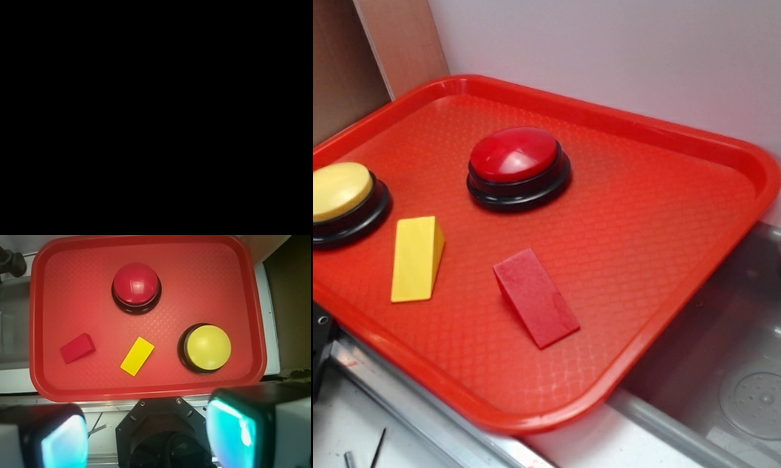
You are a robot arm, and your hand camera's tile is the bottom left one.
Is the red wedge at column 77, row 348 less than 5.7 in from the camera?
no
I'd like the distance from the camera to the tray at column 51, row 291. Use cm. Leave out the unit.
28.5
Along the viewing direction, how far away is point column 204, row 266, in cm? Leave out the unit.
30.4
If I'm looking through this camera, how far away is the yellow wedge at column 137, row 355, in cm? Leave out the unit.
26.9
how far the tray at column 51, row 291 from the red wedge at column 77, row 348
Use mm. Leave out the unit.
121
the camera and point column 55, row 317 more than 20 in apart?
no
